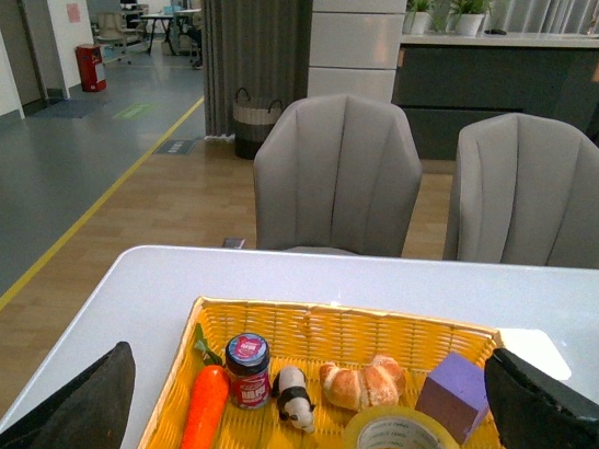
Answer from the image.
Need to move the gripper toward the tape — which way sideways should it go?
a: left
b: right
b
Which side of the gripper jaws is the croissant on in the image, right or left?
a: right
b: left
a
